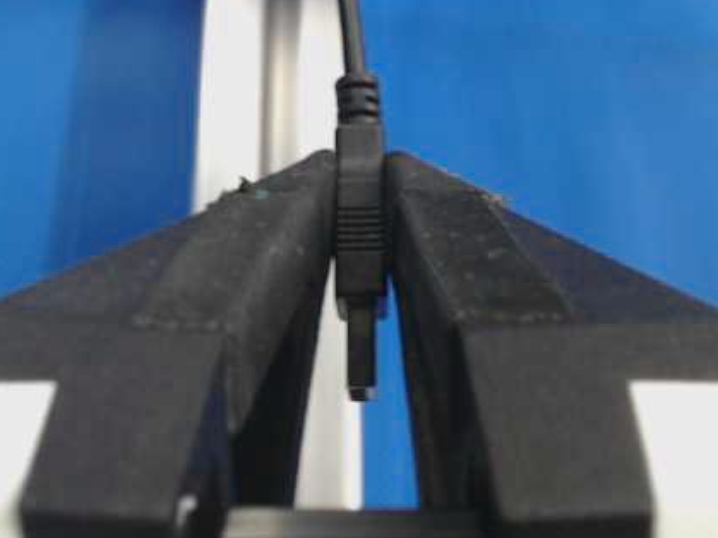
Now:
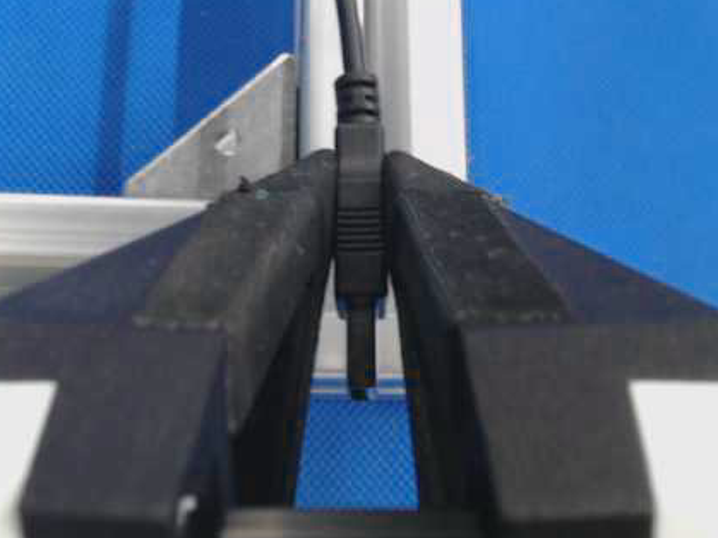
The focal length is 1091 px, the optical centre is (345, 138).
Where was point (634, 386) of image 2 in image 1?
on the gripper
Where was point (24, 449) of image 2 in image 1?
on the gripper
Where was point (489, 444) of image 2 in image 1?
on the gripper
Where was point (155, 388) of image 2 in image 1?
on the gripper
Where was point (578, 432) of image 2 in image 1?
on the gripper
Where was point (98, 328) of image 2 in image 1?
on the gripper
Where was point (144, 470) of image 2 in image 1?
on the gripper
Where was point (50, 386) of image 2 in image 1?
on the gripper
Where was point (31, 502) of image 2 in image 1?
on the gripper
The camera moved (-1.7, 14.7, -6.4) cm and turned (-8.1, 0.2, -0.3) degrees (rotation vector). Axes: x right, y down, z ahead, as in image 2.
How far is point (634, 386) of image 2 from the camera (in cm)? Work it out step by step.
Same point in image 1: it moves with the camera, so can't triangulate
Depth ≈ 6.9 cm
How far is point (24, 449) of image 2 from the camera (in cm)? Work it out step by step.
Same point in image 1: it moves with the camera, so can't triangulate
Depth ≈ 6.4 cm
